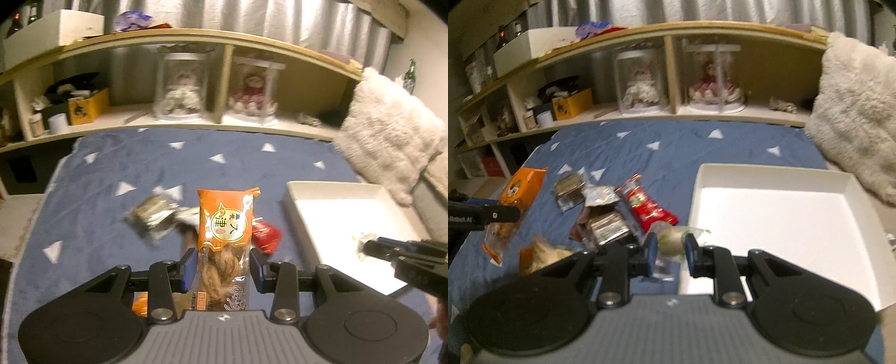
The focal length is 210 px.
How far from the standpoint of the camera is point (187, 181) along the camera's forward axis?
1.365 ft

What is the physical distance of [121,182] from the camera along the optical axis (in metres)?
0.38

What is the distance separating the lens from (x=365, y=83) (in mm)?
485

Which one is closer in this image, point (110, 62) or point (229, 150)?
point (229, 150)

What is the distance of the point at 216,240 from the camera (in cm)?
13.9

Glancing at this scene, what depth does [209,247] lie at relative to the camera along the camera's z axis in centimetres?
13.8

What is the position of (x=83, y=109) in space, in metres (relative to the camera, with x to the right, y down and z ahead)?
(-0.460, -0.312, 0.525)

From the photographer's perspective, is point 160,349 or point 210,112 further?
point 210,112

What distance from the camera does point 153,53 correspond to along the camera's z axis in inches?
24.51

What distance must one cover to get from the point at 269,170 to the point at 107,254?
0.39 m

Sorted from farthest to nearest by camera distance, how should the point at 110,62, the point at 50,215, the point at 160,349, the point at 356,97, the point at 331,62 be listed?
the point at 110,62 → the point at 356,97 → the point at 331,62 → the point at 50,215 → the point at 160,349

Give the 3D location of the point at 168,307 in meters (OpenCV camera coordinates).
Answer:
(-0.019, 0.036, 0.065)

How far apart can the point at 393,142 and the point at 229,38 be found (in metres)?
0.56

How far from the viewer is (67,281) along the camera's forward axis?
0.740 ft

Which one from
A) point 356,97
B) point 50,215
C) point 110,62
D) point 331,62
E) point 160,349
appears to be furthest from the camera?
point 110,62

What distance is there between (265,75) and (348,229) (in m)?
0.48

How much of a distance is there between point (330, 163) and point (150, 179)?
491mm

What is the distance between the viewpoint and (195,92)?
22.16 inches

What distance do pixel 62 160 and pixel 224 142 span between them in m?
0.44

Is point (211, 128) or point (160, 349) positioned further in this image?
point (211, 128)

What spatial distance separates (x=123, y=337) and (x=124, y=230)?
0.984ft

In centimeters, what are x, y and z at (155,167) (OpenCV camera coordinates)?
(-14.5, -7.8, 42.5)

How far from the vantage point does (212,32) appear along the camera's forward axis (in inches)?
15.59
